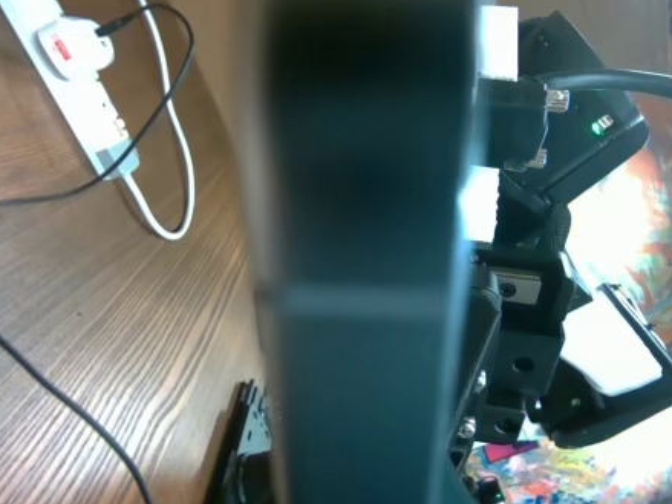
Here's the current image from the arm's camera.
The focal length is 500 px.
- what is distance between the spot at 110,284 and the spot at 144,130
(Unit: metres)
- 0.221 metres
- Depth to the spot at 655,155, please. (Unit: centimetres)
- 234.5 centimetres
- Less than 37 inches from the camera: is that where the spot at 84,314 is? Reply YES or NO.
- YES
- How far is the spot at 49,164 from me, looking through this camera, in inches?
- 18.1 inches
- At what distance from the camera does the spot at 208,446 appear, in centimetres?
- 56.9 centimetres
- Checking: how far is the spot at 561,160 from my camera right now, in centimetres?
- 18.9 centimetres
